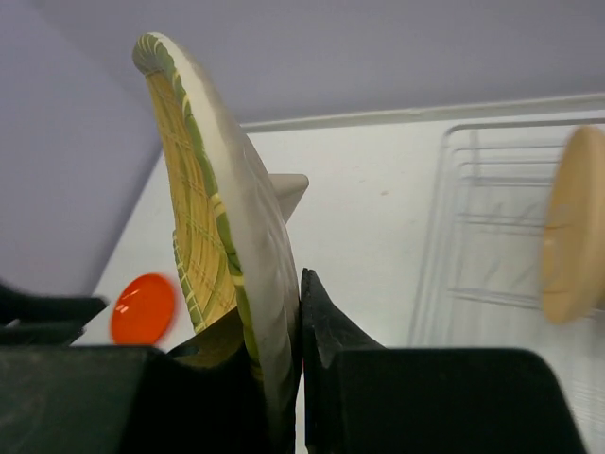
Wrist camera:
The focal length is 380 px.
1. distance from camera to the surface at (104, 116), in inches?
Its depth is about 32.2 in.
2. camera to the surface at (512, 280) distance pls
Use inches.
18.2 in, roughly.
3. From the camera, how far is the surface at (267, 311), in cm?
The surface at (267, 311) sits about 8.9 cm away.
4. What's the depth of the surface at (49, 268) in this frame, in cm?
Approximately 73.6 cm.
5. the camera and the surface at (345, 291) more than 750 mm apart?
no
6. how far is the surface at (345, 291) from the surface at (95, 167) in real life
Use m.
0.617 m
